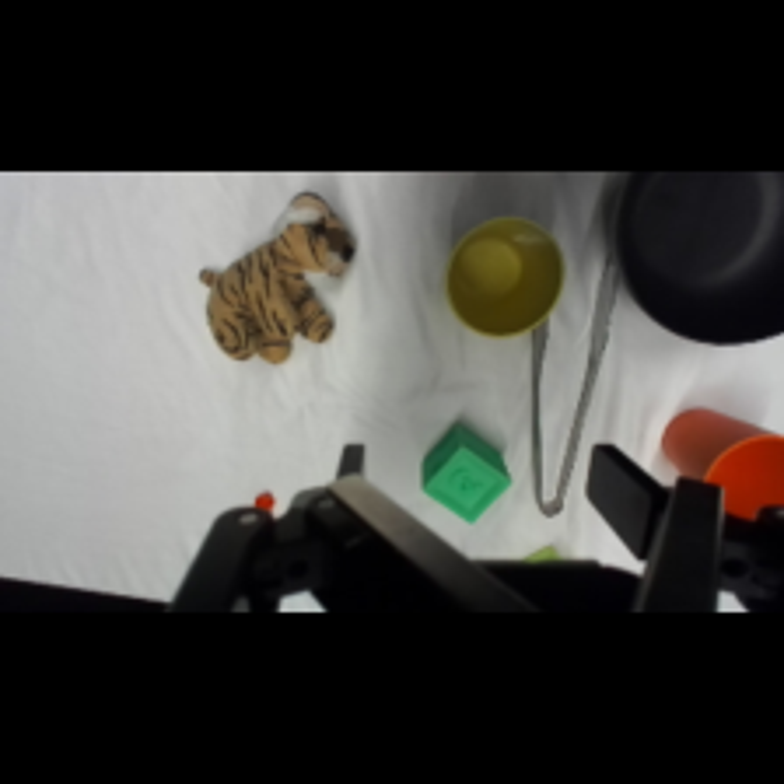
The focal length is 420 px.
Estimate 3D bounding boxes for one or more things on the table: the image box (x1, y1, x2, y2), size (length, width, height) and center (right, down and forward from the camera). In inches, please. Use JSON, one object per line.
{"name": "yellow cup", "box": [448, 217, 564, 336], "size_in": [3.4, 3.3, 1.5], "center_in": [3.5, -3.6, 13.5]}
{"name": "tiger plush toy", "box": [200, 192, 357, 364], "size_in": [5.7, 4.0, 0.8], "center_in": [-3.6, -3.4, 14.3]}
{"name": "light green object", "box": [424, 424, 511, 522], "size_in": [2.6, 2.6, 1.9], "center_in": [2.6, 2.8, 15.5]}

